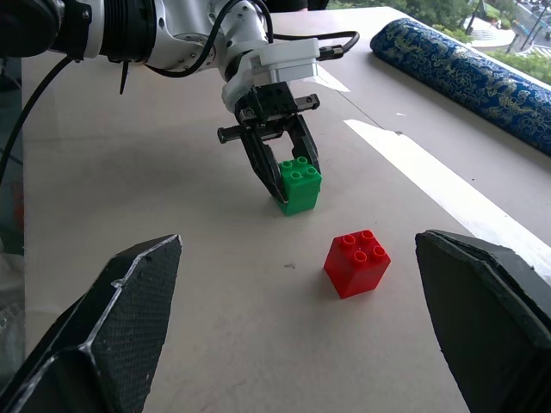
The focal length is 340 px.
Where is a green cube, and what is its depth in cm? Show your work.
Position in the image: (301, 178)
Endpoints: (299, 212), (300, 157)
Apparent size = sqrt((300 - 299)^2 + (212 - 157)^2) = 55 px
Physical size: about 4.6 cm
Distance = focal length * physical size / apparent size = 340 * 4.6 / 55 = 28.4 cm
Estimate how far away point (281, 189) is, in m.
0.273
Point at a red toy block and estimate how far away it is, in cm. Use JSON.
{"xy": [356, 262], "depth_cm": 21.3}
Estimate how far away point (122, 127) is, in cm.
35.6
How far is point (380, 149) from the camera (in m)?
0.374
